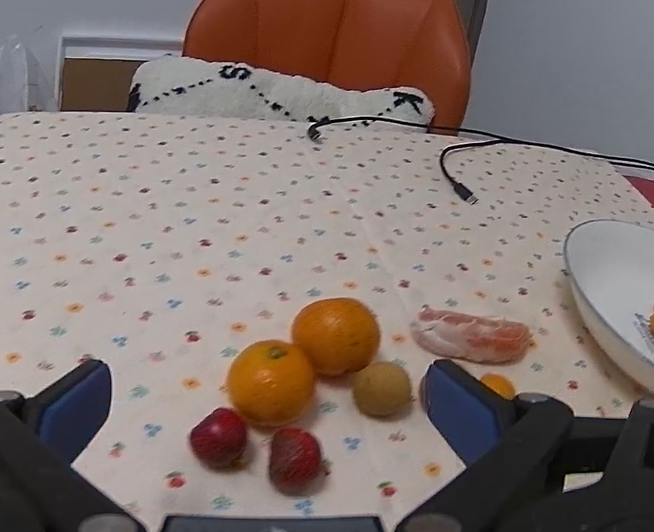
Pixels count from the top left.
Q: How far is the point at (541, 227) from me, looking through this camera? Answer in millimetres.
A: 461 mm
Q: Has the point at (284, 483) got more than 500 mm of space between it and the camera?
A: no
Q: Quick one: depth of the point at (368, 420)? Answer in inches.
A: 10.2 in
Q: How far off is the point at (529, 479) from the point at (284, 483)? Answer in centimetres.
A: 15.3 cm
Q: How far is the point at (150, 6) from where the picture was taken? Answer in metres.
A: 1.505 m
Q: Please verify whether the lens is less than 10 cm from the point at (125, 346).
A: no
